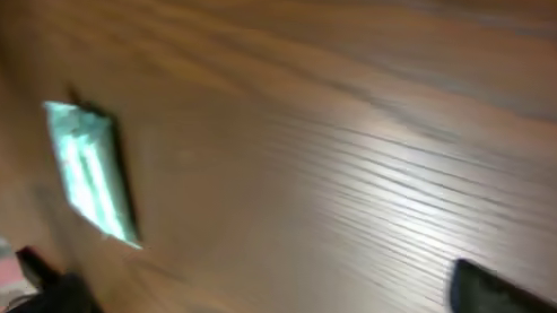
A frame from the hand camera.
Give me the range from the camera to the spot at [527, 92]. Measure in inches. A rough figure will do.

Around 5 in.

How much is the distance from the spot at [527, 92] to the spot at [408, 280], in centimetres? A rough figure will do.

Around 10 cm, point to point.

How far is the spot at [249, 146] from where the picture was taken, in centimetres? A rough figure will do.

21 cm from the camera.

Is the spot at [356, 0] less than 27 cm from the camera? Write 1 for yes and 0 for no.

1

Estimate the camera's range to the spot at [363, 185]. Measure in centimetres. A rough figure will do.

The spot at [363, 185] sits about 18 cm away.

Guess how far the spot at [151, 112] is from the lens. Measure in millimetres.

257 mm from the camera.

